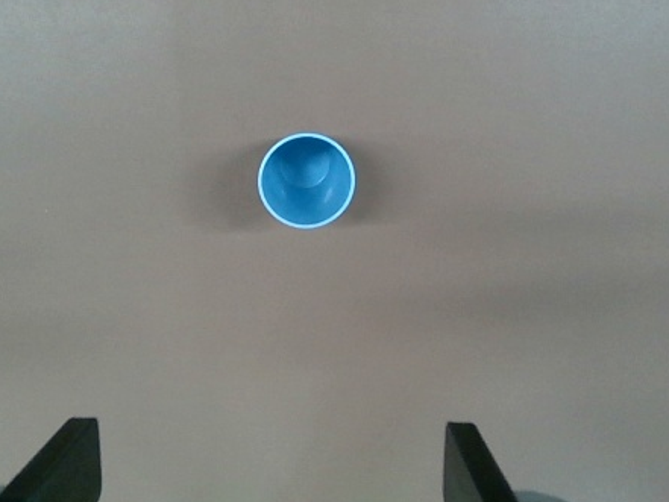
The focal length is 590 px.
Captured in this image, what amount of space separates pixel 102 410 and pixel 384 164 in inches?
15.85

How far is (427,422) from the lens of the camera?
0.67 meters

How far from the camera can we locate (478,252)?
2.010 ft

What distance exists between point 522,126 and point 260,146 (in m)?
0.26

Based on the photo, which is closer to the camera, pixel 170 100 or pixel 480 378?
pixel 170 100

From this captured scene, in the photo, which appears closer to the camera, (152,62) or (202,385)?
(152,62)

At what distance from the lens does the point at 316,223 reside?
1.604 feet

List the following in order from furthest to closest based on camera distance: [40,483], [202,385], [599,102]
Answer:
[202,385]
[599,102]
[40,483]

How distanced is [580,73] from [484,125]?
0.340ft

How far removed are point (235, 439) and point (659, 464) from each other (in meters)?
0.49

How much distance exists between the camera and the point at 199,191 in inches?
22.72

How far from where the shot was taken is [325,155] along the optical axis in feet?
1.87

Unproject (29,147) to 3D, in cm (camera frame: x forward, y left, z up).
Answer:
(55.4, 29.6, 10.0)

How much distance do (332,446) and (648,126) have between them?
1.552 ft

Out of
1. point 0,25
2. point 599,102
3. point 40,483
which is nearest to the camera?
point 40,483

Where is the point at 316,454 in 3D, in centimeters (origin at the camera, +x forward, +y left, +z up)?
(67.0, 2.1, -22.7)

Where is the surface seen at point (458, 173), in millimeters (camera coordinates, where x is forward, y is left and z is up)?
(588, -124, 78)

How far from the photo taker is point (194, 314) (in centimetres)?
61.4

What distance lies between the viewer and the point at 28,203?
570mm

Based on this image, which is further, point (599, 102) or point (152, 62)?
point (599, 102)

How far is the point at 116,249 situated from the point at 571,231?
466 millimetres

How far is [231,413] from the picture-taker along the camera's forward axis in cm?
64.9

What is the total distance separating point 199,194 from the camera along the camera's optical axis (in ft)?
1.90
